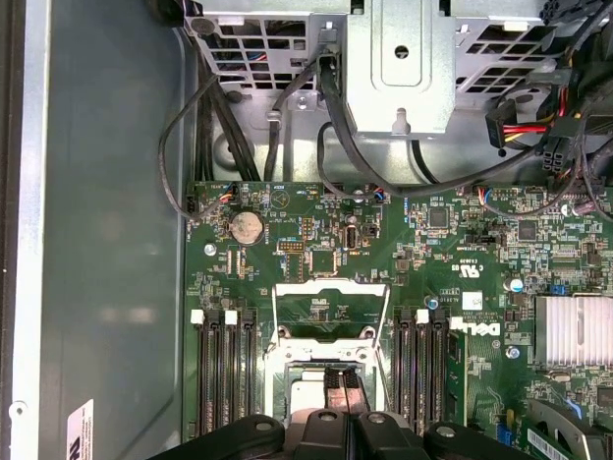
Compared with pixel x=78, y=363, is pixel x=288, y=24 farther from the camera? (Y/N) -> Y.
I want to know how far pixel x=78, y=363 is from pixel x=610, y=235. Use a full sentence. -> distance from pixel x=78, y=363 to pixel x=610, y=235 is roughly 12.2 in
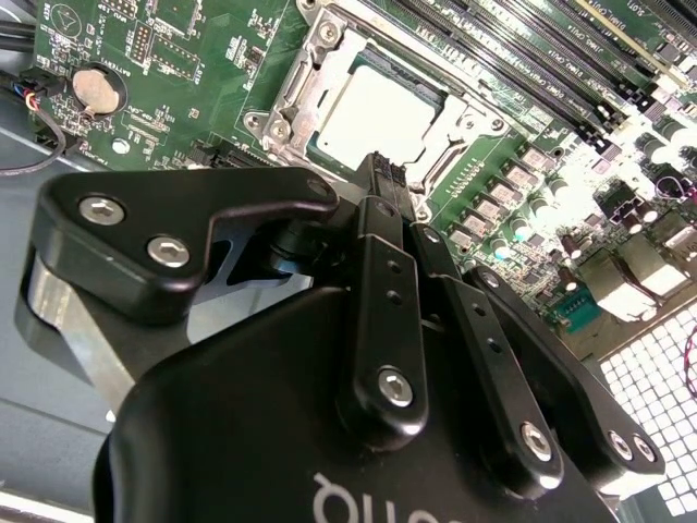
Compared with pixel x=624, y=227, is pixel x=192, y=359 farther from the camera? (Y/N) -> N.
I want to know how far pixel x=619, y=96 is from pixel x=693, y=380. Use a full sentence. -> distance from pixel x=619, y=96 to pixel x=693, y=380 is roughly 5.0 in
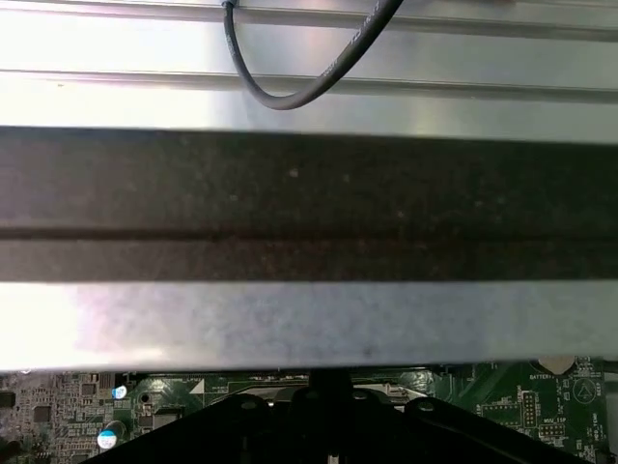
I want to know how far pixel x=357, y=101 is from pixel x=148, y=35. Use a full sentence. -> distance from pixel x=357, y=101 to pixel x=148, y=35 is roughly 4.9 in
